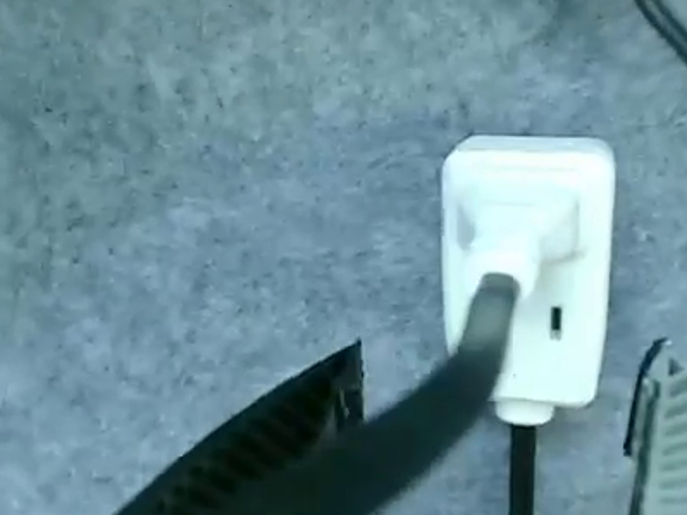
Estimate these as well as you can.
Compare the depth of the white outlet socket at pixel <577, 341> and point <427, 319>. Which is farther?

point <427, 319>

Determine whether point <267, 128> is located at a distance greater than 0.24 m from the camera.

no

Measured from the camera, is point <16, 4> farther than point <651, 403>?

yes

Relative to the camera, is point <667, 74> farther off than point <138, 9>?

no

